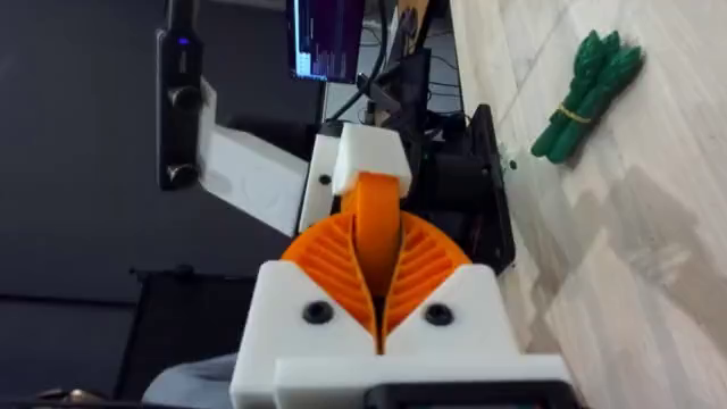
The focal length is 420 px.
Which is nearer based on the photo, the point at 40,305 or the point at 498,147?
the point at 498,147

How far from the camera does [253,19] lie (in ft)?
11.826

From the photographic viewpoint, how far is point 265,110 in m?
3.017

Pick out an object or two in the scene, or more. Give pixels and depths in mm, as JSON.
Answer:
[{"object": "vegetable", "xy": [585, 69], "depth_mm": 269}]

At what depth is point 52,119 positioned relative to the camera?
2590 millimetres

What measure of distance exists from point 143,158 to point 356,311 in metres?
2.802

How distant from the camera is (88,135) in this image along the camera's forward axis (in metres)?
2.576

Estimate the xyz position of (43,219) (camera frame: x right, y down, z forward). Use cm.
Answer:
(-172.4, 11.6, 220.1)

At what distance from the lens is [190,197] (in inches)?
97.50

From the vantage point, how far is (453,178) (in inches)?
16.63

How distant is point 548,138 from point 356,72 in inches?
86.03

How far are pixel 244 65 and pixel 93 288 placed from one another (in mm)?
1961

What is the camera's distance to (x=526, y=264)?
0.369 meters

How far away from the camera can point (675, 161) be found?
22.4 centimetres

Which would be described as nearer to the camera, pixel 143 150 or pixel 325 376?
pixel 325 376

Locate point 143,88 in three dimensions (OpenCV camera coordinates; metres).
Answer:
(-1.570, -0.770, 2.897)

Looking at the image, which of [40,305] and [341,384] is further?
[40,305]

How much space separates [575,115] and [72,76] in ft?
11.225
